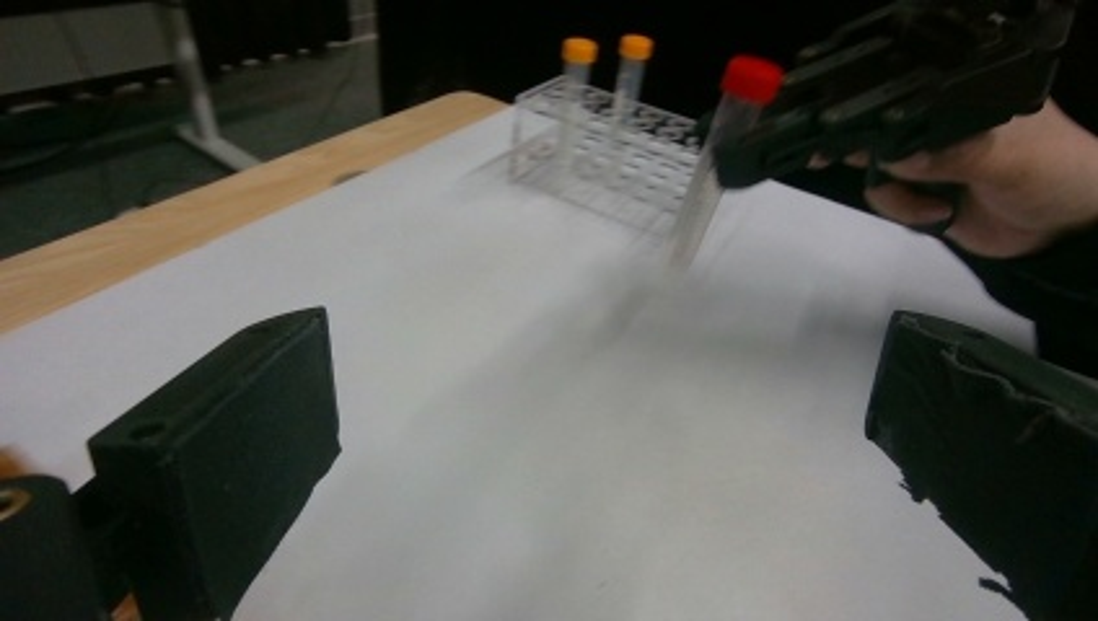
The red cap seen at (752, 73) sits 0.22 meters from the camera.
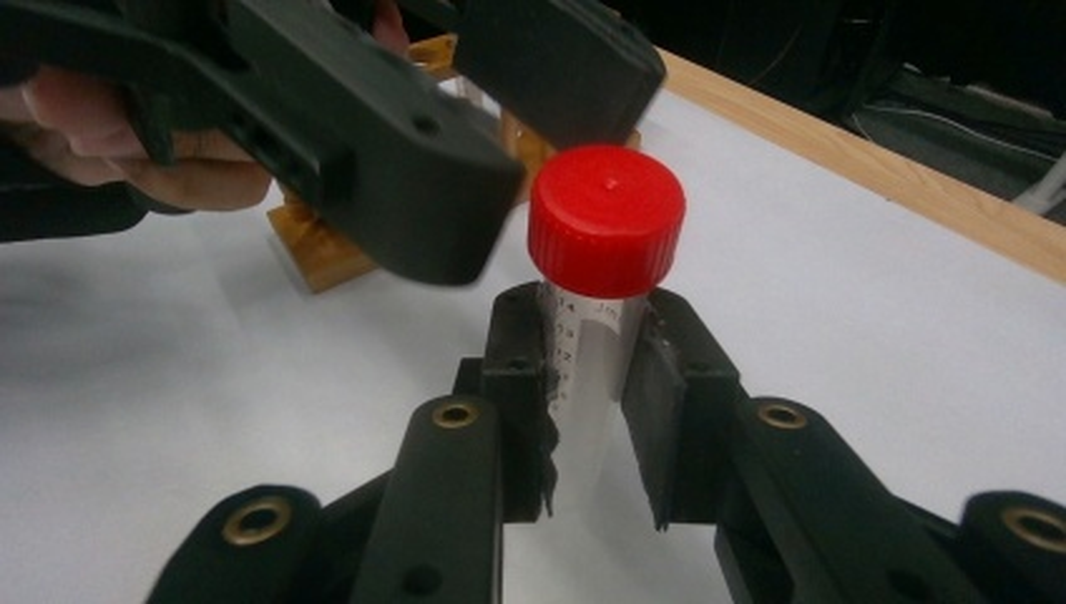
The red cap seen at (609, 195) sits 0.06 meters from the camera.
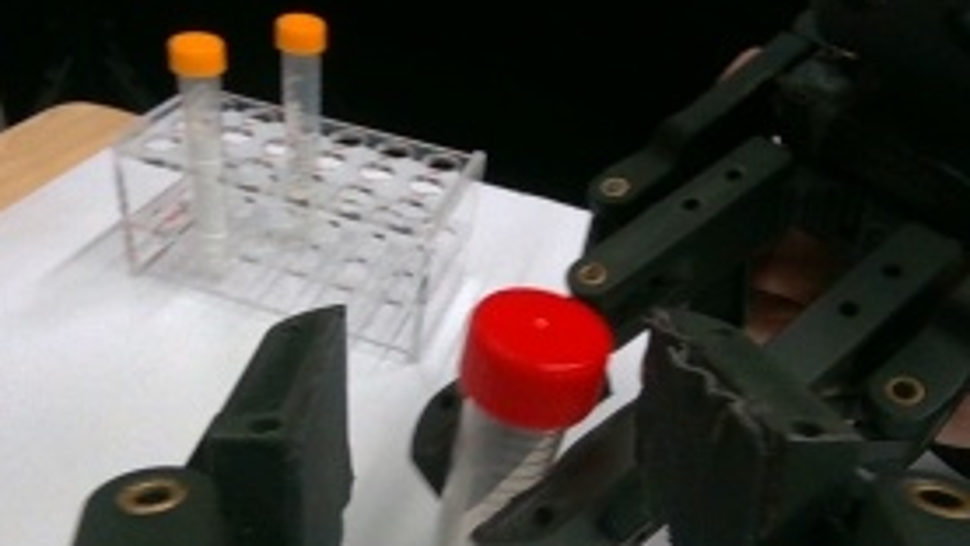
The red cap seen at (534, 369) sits 0.10 meters from the camera.
